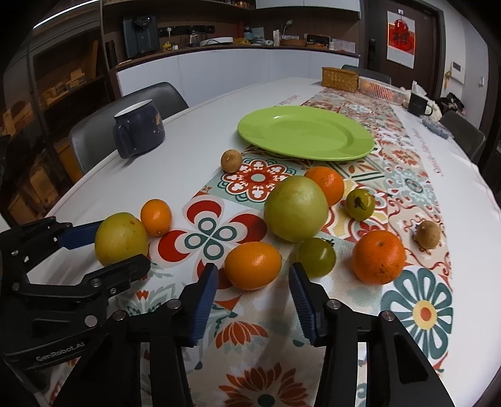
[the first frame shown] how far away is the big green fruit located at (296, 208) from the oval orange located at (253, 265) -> 4.6 centimeters.
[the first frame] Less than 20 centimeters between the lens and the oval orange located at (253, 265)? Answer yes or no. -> Yes.
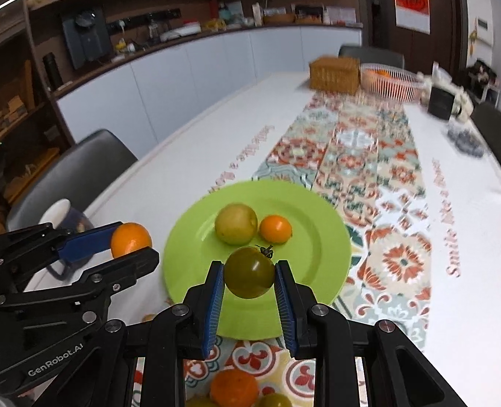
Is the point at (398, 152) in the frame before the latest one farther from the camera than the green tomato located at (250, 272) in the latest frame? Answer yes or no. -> Yes.
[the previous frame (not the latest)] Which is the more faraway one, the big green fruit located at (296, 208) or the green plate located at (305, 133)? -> The green plate.
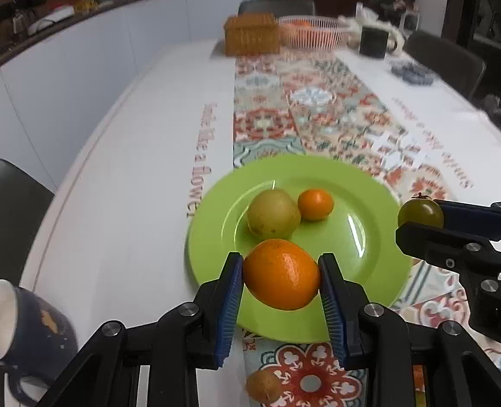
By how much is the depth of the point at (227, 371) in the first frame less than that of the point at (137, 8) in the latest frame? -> 121.3 centimeters.
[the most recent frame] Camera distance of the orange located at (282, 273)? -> 10.4 centimeters.
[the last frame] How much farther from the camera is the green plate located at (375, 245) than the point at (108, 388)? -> 19.2 centimeters.
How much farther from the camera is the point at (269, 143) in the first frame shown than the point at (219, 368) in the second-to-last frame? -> 7.0 centimeters.
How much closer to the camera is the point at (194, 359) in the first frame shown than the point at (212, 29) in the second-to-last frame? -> 135.2 centimeters.
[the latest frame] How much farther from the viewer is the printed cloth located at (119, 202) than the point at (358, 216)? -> 5.6 centimeters.
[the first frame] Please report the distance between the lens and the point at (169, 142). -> 31.5 centimeters.
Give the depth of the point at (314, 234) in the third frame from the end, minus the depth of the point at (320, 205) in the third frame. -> -12.2 centimeters.
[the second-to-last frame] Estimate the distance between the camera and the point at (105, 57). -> 93.4 centimeters.
